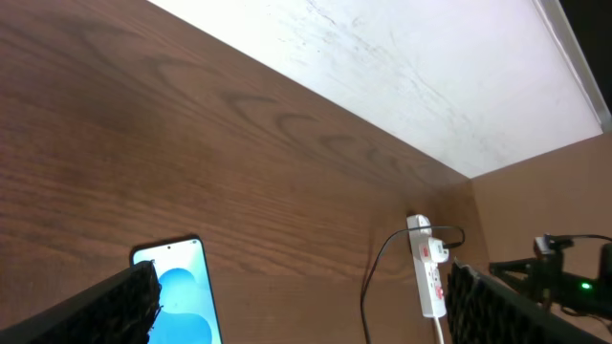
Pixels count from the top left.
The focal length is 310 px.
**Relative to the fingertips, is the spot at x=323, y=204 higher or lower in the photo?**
Higher

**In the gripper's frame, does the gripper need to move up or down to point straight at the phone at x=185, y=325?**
Down

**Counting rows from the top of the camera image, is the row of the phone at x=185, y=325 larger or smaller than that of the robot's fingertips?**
Larger

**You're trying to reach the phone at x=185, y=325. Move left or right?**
Left

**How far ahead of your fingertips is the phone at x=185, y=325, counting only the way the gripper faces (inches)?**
About 5.6 in

